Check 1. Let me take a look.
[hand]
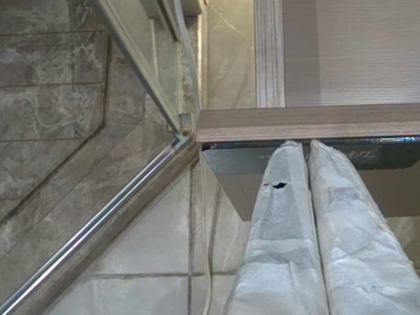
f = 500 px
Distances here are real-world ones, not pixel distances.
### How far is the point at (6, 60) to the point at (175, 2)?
~27.1 cm

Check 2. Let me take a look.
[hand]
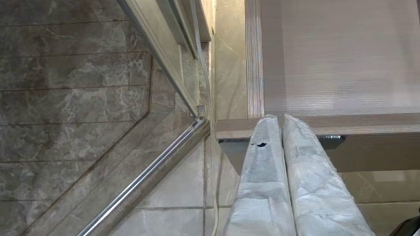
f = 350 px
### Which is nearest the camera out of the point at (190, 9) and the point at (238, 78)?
The point at (190, 9)

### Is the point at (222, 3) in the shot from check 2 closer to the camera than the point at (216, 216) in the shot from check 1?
Nope

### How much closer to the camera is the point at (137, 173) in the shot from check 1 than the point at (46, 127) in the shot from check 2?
11.1 cm

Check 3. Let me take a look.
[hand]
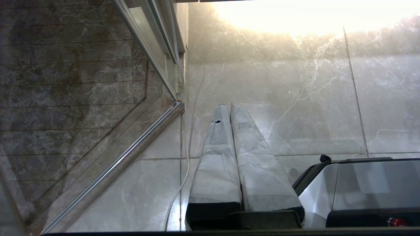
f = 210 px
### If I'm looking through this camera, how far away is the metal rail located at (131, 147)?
~63.9 cm

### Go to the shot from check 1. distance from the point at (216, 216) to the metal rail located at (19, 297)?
~25.8 cm

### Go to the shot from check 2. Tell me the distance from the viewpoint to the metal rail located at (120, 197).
~68.0 cm

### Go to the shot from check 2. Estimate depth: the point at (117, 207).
~67.6 cm

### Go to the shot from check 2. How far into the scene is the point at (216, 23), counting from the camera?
~81.1 cm

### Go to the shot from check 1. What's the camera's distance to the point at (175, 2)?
~62.9 cm

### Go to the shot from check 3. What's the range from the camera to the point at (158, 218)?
~61.9 cm

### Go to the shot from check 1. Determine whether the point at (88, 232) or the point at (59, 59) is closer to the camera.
The point at (88, 232)

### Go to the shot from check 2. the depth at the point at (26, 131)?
~76.7 cm

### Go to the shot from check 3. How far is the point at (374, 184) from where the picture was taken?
~41.1 cm

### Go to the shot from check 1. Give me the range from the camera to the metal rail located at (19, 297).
~62.5 cm

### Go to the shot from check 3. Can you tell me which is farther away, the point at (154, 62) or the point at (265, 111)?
The point at (265, 111)

